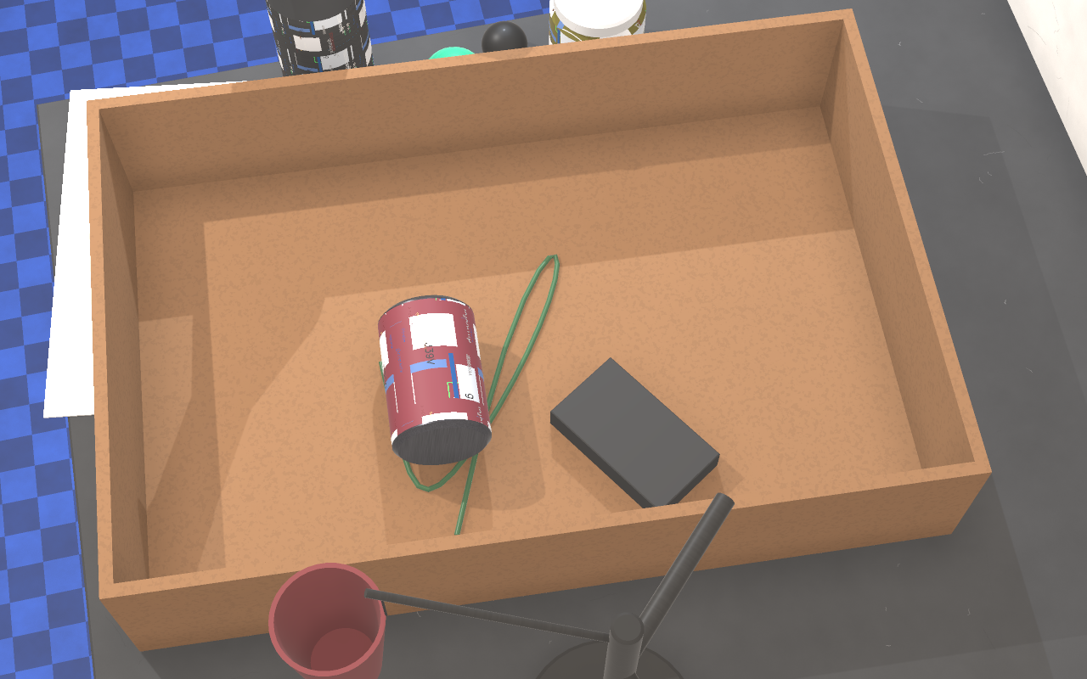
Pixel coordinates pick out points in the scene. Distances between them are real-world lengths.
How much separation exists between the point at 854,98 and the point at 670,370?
259 mm

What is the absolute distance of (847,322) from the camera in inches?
49.95

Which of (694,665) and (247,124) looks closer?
(694,665)

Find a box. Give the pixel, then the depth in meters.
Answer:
(633, 437), 1.198 meters

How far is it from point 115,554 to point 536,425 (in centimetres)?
33.3

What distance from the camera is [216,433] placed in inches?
48.16

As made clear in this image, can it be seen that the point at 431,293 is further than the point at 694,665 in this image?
Yes

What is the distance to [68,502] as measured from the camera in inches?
83.23

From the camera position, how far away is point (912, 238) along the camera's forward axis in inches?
45.99

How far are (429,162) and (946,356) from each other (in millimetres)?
462

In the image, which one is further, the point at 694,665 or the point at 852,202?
the point at 852,202

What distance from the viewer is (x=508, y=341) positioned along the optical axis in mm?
1256

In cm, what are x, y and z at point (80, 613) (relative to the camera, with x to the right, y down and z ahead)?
(-59.2, 35.0, 204.5)

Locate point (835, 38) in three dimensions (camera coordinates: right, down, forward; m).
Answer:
(0.234, -0.241, 1.281)

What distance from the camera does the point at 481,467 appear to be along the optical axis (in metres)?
1.21

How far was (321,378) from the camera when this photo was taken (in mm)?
1245

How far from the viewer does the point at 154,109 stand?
48.41 inches

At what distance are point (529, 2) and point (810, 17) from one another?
4.226 ft
